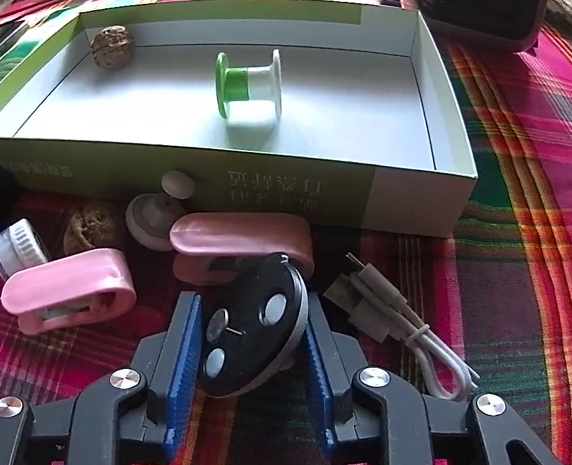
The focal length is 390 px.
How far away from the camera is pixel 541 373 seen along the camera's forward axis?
4.57 inches

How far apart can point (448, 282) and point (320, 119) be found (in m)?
0.102

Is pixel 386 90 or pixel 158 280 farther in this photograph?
pixel 386 90

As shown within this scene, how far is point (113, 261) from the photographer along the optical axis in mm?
125

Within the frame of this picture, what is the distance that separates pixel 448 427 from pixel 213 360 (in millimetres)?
68

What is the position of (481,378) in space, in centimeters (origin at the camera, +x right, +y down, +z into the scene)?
(6.9, 5.1, 11.8)

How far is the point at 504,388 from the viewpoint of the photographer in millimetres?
115

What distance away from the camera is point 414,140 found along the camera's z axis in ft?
0.601

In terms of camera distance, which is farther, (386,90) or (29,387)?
(386,90)

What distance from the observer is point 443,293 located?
0.138 m

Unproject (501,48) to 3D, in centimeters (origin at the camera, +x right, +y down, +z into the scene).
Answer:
(17.0, -13.6, 24.4)

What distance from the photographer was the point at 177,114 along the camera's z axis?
7.77 inches

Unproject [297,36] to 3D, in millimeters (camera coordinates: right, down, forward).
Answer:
(10, -125, 230)

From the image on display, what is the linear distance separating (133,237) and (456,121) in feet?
0.446

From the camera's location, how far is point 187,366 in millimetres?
89

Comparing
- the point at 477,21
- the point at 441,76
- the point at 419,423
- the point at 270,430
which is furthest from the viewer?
the point at 477,21

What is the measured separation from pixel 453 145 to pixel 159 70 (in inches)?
7.10

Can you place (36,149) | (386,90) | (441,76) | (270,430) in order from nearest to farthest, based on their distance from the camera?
(270,430), (36,149), (441,76), (386,90)

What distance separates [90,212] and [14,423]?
0.294 ft

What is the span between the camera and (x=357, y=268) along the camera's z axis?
0.145 metres

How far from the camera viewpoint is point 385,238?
0.496ft

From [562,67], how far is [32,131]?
1.324 feet

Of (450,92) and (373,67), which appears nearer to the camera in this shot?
(450,92)
